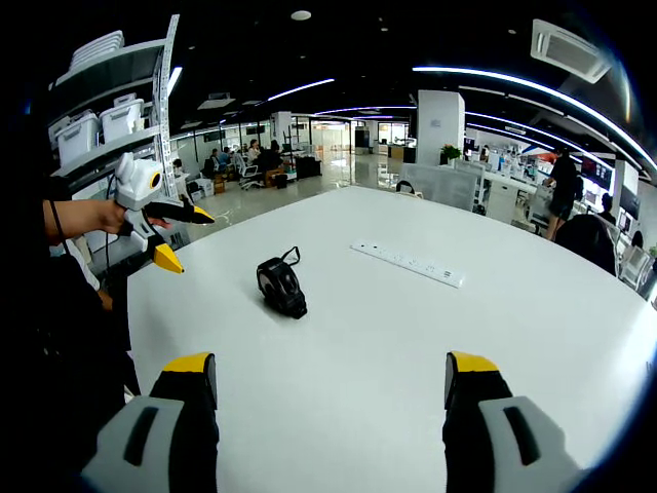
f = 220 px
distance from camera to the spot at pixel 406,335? 0.315m
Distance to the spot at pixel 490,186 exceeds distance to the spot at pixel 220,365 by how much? 1.974m
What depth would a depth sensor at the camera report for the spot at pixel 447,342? 0.290m
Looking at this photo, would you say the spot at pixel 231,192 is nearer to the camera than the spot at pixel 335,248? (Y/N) N
